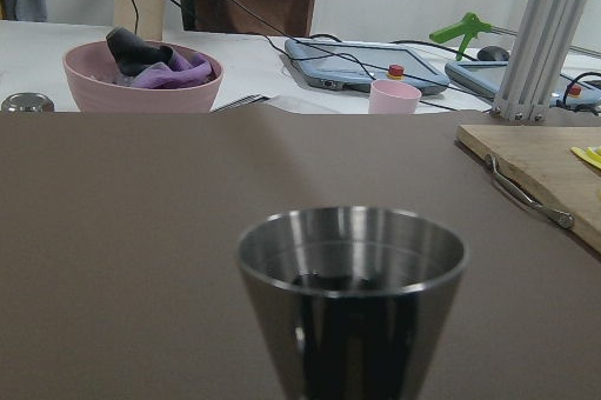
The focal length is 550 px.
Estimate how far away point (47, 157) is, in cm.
43.8
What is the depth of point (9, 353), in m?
0.266
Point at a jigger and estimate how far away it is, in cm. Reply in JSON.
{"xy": [311, 262], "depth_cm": 20.2}
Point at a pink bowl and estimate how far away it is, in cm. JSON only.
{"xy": [88, 62], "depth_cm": 71.5}
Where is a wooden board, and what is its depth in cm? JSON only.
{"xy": [533, 154], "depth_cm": 56.0}
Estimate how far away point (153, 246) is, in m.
0.358
